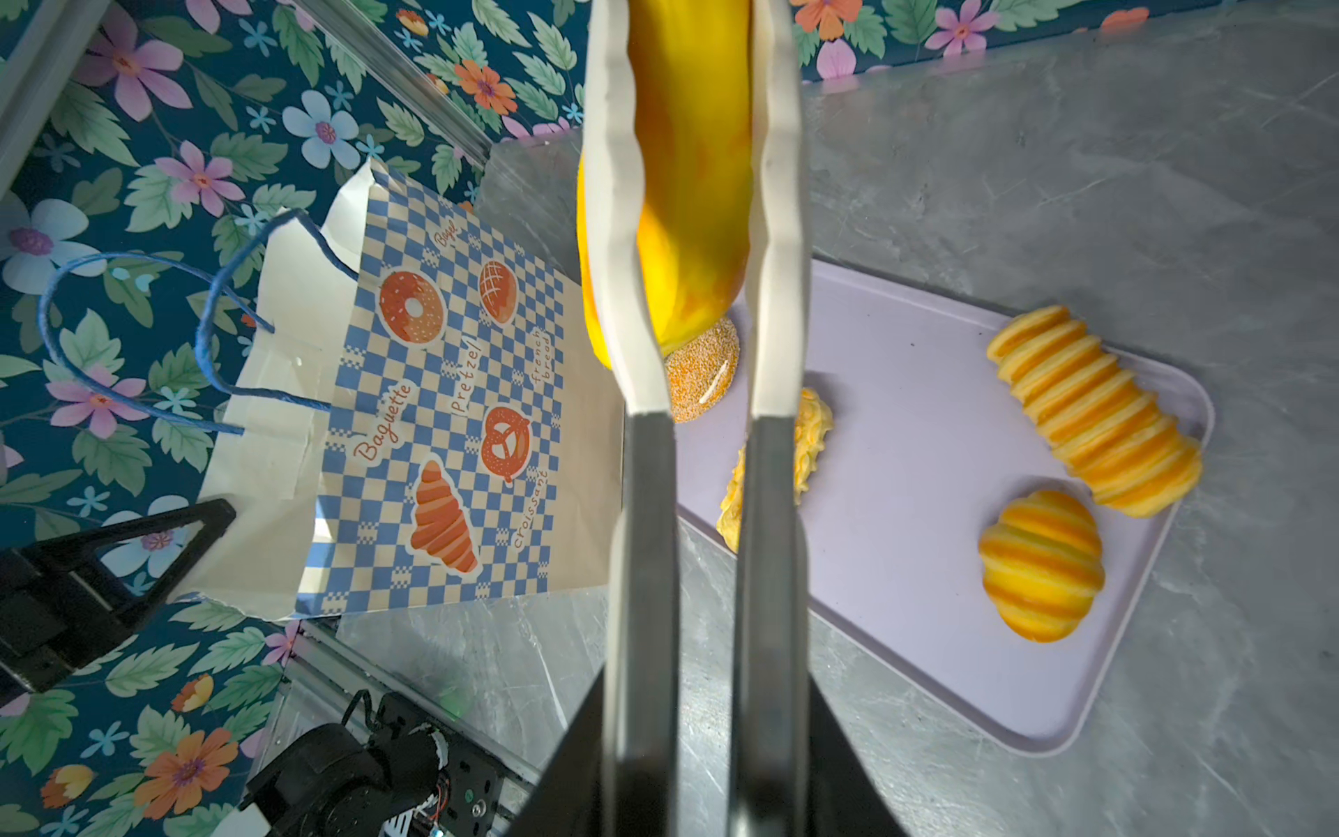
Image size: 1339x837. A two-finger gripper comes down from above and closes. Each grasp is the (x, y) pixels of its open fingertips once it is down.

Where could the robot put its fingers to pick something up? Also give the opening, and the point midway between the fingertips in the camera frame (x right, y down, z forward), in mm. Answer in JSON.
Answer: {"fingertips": [[1059, 666], [1098, 744]], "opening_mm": 43, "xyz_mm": [247, 185, 307]}

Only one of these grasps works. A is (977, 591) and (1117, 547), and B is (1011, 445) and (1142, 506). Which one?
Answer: A

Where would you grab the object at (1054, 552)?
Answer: [[967, 527], [1117, 598]]

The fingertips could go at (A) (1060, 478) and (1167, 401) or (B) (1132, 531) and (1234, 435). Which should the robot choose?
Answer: A

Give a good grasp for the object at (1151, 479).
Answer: [[1027, 446], [1140, 375]]

